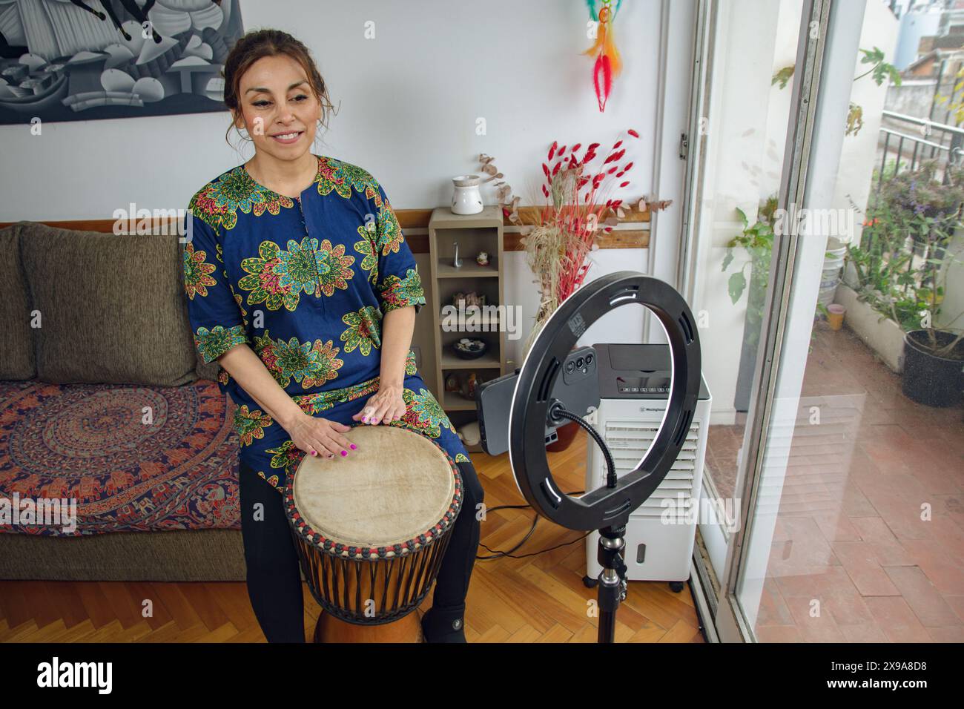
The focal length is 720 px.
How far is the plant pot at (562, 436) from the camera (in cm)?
269.5
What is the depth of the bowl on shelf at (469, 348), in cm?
276.4
